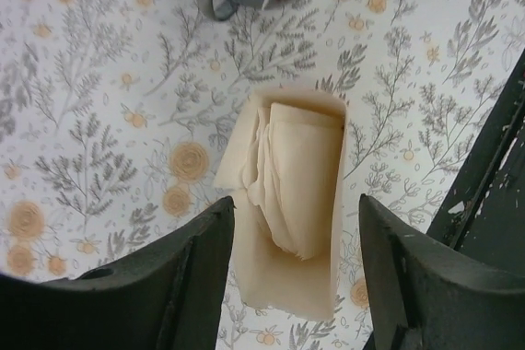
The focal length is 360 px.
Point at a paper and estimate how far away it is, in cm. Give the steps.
Pixel: (289, 206)
Opposite edges: (273, 306), (283, 89)
Size in pixels = sqrt((283 - 273)^2 + (306 - 89)^2) = 217 px
True size: about 14.1 cm
Distance = focal length * true size / size in pixels = 360 * 14.1 / 217 = 23.4 cm
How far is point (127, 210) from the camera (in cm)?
35.5
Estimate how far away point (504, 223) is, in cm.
32.9
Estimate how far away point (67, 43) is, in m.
0.354
